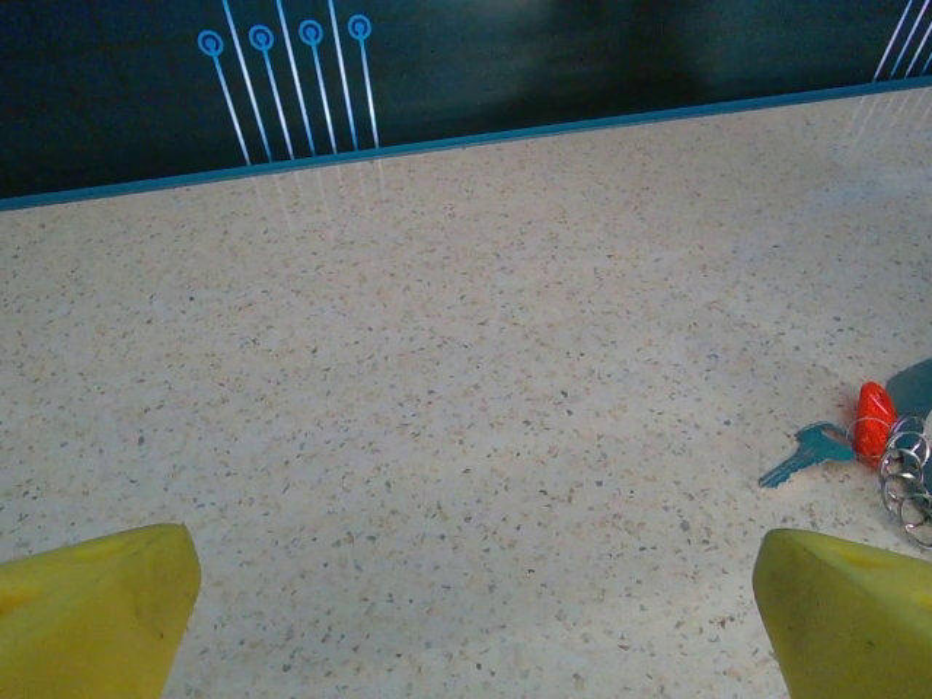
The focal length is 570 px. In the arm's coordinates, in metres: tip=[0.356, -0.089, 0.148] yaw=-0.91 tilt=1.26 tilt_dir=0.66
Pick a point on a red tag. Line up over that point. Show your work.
Red tag: pixel (874, 420)
Going straight down, the gripper lands: below the picture
Error right in the picture ≈ 0.183 m
Error up in the picture ≈ 0.120 m
Picture right, in the arm's axes = (cos(yaw), sin(yaw)) = (cos(-0.91), sin(-0.91)) = (0.614, -0.790)
Picture up, in the arm's axes = (-sin(yaw), cos(yaw)) = (0.790, 0.614)
Move = error right × picture right + error up × picture up = 0.183 × (0.614, -0.790) + 0.120 × (0.790, 0.614) = (0.207, -0.071) m
Target = tip + move = (0.356, -0.089) + (0.207, -0.071) = (0.563, -0.160) m
Distance to move = √(0.207² + (-0.071)²) = 0.219 m
Already lined up (within 0.02 m)? 0.219 ≥ 0.02, so no
